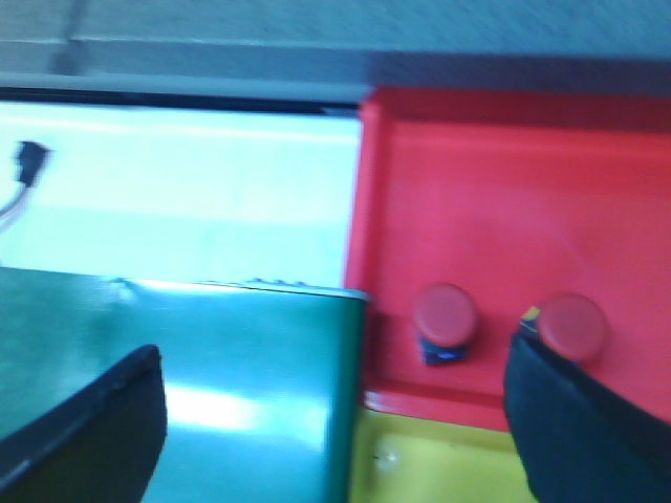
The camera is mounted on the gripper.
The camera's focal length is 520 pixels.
Which is closer to the tips of the gripper's fingers, the red button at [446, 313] or the red tray at [516, 198]?
A) the red button B) the red tray
-> A
Which direction, right or left, would a robot push the red tray at [516, 198] to get it to the yellow tray at [411, 460]?
A) left B) right
-> A
If someone slid the yellow tray at [411, 460] over to the red button, would it travel up or down in the frame?
A) down B) up
-> B
Does moving the gripper forward 39 cm result in the fingertips stopping short of the yellow tray at [411, 460]?
A) No B) Yes
-> A
